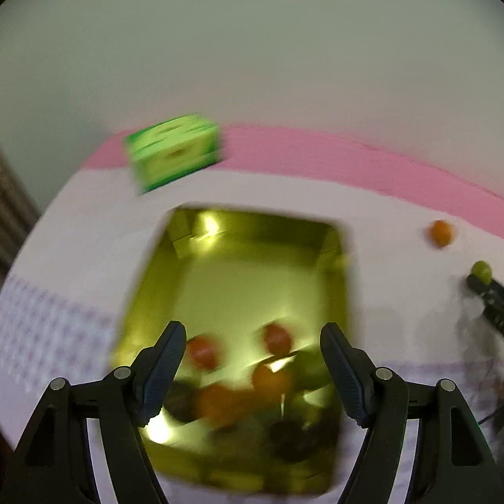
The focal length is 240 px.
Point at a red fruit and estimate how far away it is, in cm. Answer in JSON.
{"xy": [277, 339], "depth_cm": 17.8}
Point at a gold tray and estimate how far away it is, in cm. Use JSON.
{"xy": [223, 272], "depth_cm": 23.9}
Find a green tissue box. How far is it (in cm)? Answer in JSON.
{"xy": [165, 151], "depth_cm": 28.0}
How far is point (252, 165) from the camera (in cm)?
34.0
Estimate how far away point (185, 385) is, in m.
0.164
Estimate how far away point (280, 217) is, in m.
0.222
